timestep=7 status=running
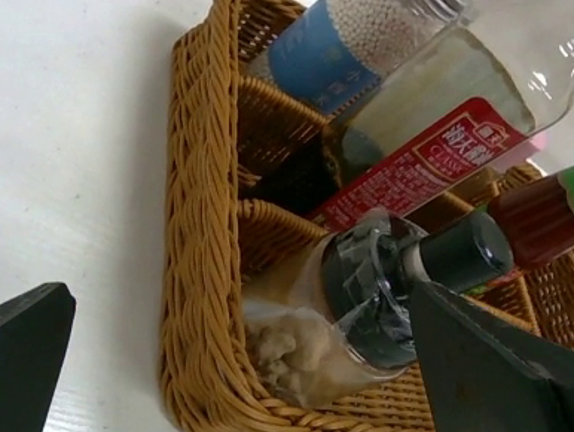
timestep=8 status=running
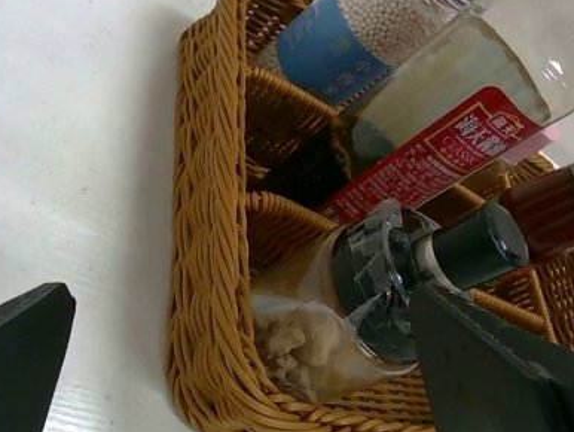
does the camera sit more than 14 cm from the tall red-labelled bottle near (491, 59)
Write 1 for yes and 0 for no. 1
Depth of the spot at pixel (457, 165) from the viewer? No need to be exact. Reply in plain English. 27 cm or so.
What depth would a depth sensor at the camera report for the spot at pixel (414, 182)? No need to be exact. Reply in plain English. That's 28 cm.
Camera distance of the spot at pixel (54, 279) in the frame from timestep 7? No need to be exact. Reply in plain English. The spot at pixel (54, 279) in the frame from timestep 7 sits about 25 cm away.
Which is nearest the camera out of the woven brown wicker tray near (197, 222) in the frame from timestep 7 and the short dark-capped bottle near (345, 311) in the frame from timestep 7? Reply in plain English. The short dark-capped bottle is the nearer one.
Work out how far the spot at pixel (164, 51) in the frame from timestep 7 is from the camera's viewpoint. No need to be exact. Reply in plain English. Depth: 38 cm.
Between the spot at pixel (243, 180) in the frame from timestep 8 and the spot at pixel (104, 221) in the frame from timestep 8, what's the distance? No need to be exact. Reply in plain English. It comes to 7 cm.
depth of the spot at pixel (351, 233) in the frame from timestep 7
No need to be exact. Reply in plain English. Roughly 23 cm.
